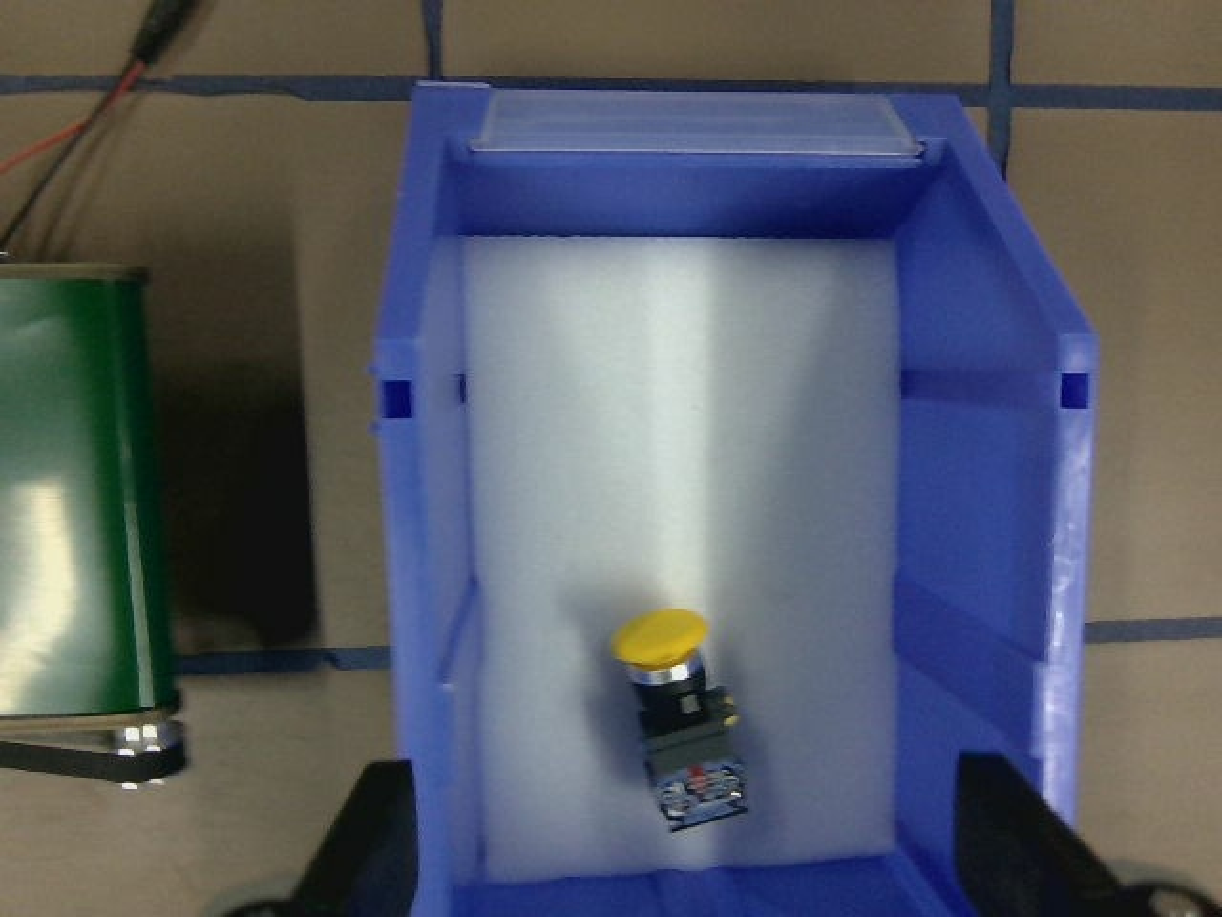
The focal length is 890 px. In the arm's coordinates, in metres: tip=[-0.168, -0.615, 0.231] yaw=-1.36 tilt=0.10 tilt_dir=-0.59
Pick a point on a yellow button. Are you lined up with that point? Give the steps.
Yellow button: at (659, 639)
Spot straight below the gripper: (611, 583)
Error right in the image: about 0.017 m
Error up in the image: about -0.018 m
Image right, in the arm's axes = (cos(yaw), sin(yaw)) = (cos(-1.36), sin(-1.36)) = (0.209, -0.978)
Image up, in the arm's axes = (-sin(yaw), cos(yaw)) = (0.978, 0.209)
Move = error right * image right + error up * image up = 0.017 * (0.209, -0.978) + (-0.018) * (0.978, 0.209) = (-0.014, -0.020) m
New position = tip + move = (-0.168, -0.615) + (-0.014, -0.020) = (-0.182, -0.635) m
Length of the move = sqrt((-0.014)^2 + (-0.020)^2) = 0.024 m
Lined up (within 0.02 m)? 0.024 >= 0.02, so no
